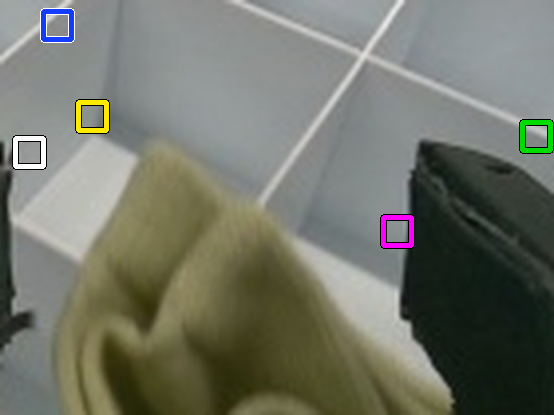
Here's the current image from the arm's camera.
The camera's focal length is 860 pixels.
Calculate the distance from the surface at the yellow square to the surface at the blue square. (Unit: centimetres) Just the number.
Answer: 4.5
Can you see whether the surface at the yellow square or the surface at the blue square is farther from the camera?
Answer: surface at the yellow square
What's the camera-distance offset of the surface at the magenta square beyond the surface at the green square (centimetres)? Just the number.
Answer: 3.3
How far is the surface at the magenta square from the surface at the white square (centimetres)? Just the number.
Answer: 9.1
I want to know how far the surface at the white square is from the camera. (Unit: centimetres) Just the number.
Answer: 20.1
